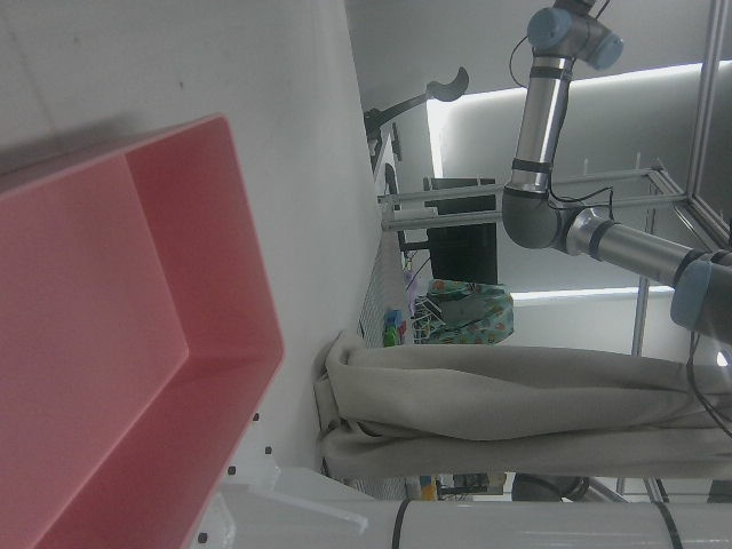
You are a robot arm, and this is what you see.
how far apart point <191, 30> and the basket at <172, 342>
13.8 inches
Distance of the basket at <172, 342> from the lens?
20.0 inches
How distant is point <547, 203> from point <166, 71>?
32.7 inches
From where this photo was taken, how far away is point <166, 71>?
21.2 inches
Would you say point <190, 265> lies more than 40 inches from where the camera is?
no
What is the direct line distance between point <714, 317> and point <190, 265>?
30.1 inches
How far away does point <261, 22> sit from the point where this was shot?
31.7 inches
